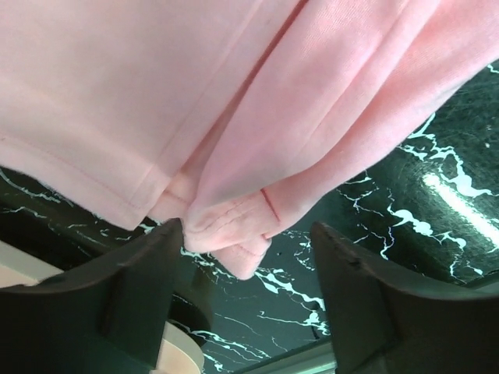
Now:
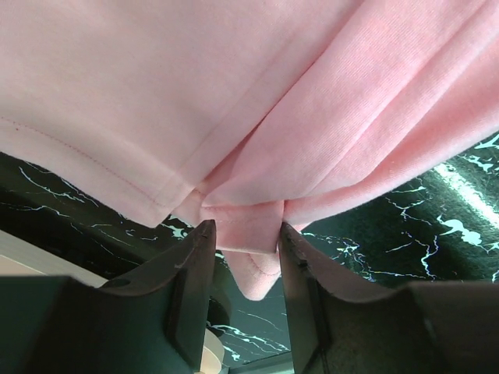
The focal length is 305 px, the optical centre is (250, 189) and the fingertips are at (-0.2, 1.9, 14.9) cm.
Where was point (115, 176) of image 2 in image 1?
[93, 181]
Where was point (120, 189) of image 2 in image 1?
[98, 193]
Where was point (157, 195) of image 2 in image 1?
[132, 198]
